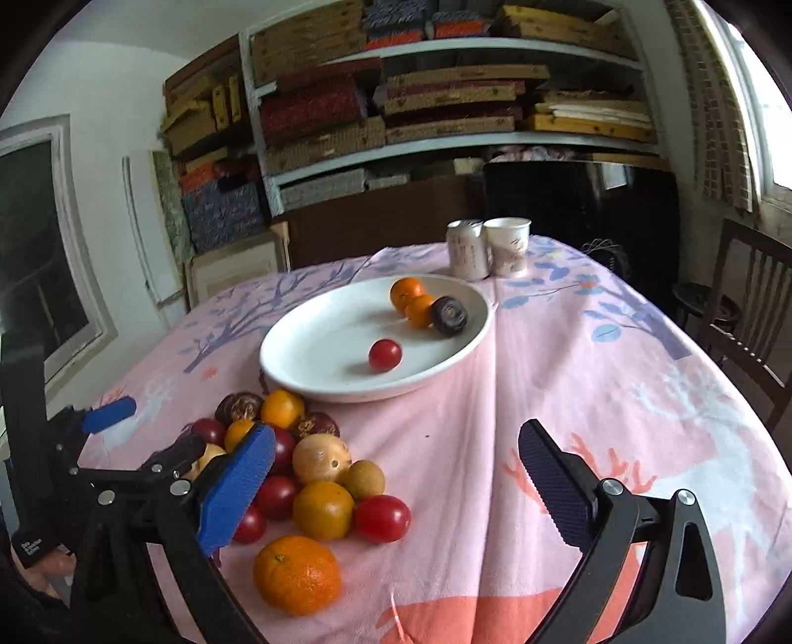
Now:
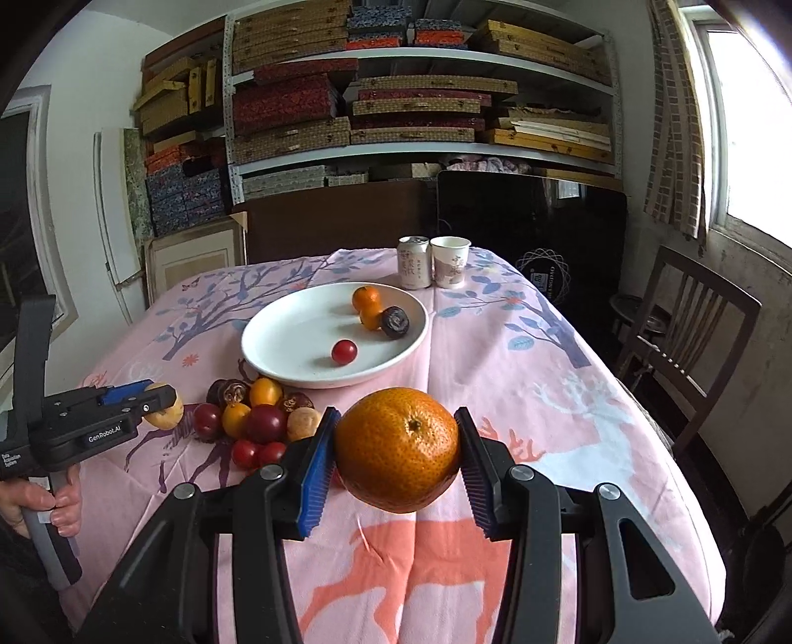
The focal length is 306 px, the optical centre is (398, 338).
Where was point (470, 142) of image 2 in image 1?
[511, 132]
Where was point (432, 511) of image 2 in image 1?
[502, 580]
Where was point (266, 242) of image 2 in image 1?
[308, 251]
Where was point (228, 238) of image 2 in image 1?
[270, 250]
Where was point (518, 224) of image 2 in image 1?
[572, 214]
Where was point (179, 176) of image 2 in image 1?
[215, 192]
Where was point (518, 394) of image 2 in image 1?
[613, 398]
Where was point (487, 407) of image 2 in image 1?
[576, 419]
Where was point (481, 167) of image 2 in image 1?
[526, 157]
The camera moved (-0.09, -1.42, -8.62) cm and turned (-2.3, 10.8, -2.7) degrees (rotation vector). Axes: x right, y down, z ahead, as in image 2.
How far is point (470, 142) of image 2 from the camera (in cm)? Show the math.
Same point in image 1: (511, 132)
Lens distortion: too large to triangulate
Depth ≈ 110.2 cm
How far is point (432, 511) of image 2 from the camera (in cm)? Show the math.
Same point in image 1: (502, 580)
Lens distortion: too large to triangulate
Depth ≈ 21.0 cm
